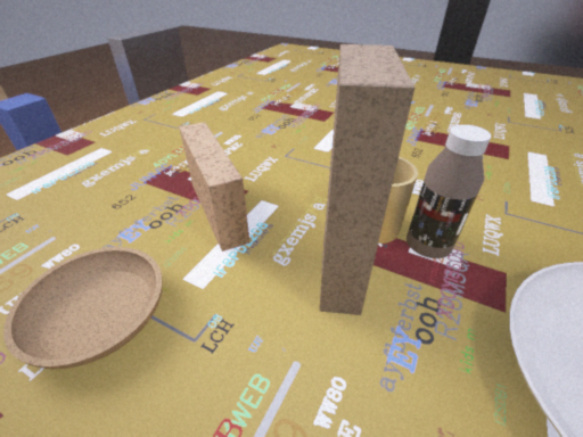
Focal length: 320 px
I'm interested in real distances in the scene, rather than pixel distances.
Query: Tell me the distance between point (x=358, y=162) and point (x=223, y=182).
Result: 14.0 centimetres
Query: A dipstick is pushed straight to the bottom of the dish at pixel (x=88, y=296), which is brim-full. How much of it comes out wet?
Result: 1.8 centimetres
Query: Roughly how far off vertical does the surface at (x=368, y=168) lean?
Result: 0 degrees
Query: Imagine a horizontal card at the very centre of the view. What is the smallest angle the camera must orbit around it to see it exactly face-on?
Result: 50 degrees
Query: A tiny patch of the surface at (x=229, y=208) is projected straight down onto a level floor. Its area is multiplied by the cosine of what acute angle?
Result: 90 degrees
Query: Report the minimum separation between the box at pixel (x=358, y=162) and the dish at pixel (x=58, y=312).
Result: 13.1 centimetres
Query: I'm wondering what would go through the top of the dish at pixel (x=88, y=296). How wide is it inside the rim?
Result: 10.5 centimetres
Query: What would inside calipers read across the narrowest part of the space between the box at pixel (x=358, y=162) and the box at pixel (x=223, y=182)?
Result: 7.6 centimetres
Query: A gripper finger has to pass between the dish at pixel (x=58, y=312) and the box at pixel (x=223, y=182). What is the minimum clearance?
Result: 6.0 centimetres
